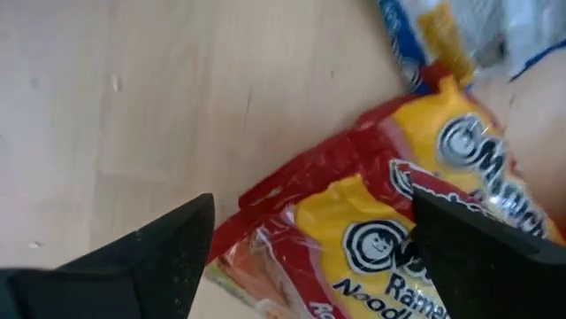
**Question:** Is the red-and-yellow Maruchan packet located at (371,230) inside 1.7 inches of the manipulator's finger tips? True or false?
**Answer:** true

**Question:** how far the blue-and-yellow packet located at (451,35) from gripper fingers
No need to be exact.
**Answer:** about 0.09 meters

